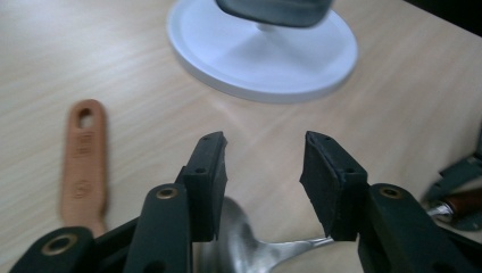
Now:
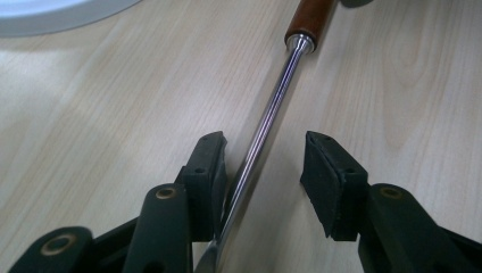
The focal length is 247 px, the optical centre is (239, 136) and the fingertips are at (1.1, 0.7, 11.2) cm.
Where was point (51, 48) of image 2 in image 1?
[250, 108]
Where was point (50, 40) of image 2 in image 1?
[251, 104]
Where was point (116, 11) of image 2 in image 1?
[292, 102]
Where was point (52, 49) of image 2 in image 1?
[251, 109]
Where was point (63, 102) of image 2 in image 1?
[250, 145]
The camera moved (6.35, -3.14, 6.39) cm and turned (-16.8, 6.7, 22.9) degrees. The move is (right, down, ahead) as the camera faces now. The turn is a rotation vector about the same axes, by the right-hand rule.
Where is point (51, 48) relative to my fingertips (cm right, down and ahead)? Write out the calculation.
In image 1: (250, 108)
Lens distortion: small
Without the rotation = (250, 108) rotated by (16.8, -6.7, -22.9) degrees = (193, 35)
Disparity in x = 193 - 51 = 142 px
Pixels from centre = 193 - 239 = -46 px
Depth = (focal length * move right - pixels from centre * move ahead) / disparity = (247 * 6.35 - (-46) * 6.39) / 142 = (1568.45 - (-293.94)) / 142 = 1862.39 / 142 = 13.1 cm
Right of the camera = (x - centre x) * depth / focal length = (51 - 239) * 13.1 / 247 = -10.0 cm
Down from the camera = (y - centre y) * depth / focal length = (48 - 136) * 13.1 / 247 = -4.7 cm
From the fingertips = (right, down, depth) - fingertips = (-10.0, -4.7, 13.1) - (1.1, 0.7, 11.2) = (-11.1, -5.4, 1.9) cm
Between the fingers? no
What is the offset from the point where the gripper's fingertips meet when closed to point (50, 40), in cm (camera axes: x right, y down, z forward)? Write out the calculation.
In image 1: (251, 104)
Lens distortion: small
Without the rotation = (251, 104) rotated by (16.8, -6.7, -22.9) degrees = (192, 30)
Disparity in x = 192 - 50 = 142 px
Pixels from centre = 192 - 239 = -47 px
Depth = (focal length * move right - pixels from centre * move ahead) / disparity = (247 * 6.35 - (-47) * 6.39) / 142 = (1568.45 - (-300.33)) / 142 = 1868.78 / 142 = 13.2 cm
Right of the camera = (x - centre x) * depth / focal length = (50 - 239) * 13.2 / 247 = -10.1 cm
Down from the camera = (y - centre y) * depth / focal length = (40 - 136) * 13.2 / 247 = -5.1 cm
From the fingertips = (right, down, depth) - fingertips = (-10.1, -5.1, 13.2) - (1.1, 0.7, 11.2) = (-11.2, -5.8, 2.0) cm
Between the fingers? no
